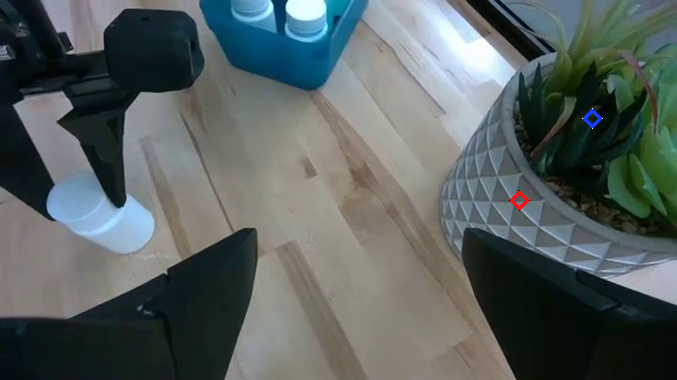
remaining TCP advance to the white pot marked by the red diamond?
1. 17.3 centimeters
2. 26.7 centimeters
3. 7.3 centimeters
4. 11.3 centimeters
3
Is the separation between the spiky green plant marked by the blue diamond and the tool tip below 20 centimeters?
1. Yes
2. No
1
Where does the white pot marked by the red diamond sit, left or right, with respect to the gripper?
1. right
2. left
1
